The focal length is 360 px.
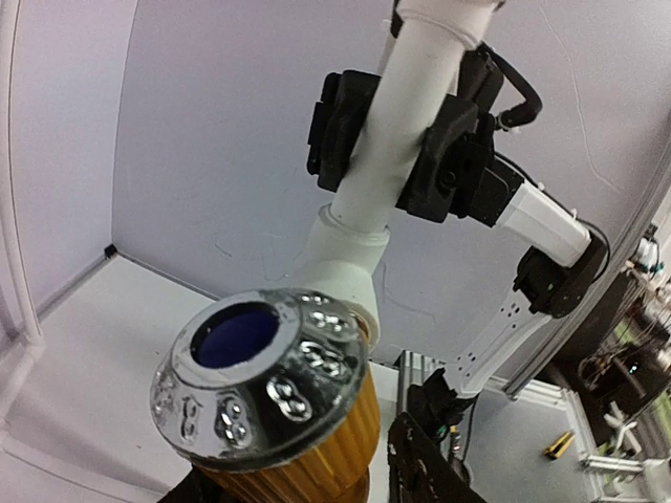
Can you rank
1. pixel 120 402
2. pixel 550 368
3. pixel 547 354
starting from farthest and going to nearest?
pixel 550 368 > pixel 547 354 > pixel 120 402

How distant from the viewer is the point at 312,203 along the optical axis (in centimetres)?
64.4

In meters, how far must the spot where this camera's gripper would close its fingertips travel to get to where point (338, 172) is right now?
0.093

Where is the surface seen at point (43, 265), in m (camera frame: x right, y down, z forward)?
(-0.557, 0.040, 0.550)

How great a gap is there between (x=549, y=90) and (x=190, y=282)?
81.6 centimetres

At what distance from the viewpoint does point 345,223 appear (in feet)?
0.471

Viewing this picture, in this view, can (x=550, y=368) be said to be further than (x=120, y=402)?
Yes

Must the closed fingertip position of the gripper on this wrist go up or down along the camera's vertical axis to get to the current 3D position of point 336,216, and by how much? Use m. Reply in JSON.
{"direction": "up", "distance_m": 0.064}

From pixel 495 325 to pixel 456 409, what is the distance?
6.25 inches

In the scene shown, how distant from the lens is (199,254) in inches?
29.27

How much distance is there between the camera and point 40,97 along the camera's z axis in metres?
0.404

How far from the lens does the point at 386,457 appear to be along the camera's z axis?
0.550 meters

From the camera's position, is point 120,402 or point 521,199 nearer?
point 521,199

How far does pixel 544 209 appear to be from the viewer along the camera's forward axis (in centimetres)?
32.1

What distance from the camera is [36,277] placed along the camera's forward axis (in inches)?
20.97

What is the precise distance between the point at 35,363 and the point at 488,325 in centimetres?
75.1

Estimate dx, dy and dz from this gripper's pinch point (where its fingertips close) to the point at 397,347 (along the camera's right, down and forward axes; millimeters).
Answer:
(158, 175, 669)

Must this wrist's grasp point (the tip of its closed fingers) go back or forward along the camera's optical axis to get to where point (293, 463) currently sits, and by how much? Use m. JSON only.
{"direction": "back", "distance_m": 0.030}

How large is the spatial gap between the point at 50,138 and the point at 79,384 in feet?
1.369

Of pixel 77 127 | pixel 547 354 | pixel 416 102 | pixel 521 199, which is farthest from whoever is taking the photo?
pixel 547 354

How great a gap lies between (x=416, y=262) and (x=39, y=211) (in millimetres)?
714

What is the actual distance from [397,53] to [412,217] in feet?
1.729

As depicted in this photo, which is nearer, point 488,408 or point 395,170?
point 395,170

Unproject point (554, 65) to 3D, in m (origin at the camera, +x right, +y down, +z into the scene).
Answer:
(0.364, -0.287, 0.441)

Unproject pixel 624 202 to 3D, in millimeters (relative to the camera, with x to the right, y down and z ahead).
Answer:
(566, -81, 511)

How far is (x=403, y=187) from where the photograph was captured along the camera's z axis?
0.450 feet

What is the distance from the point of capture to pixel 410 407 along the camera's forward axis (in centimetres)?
64.2
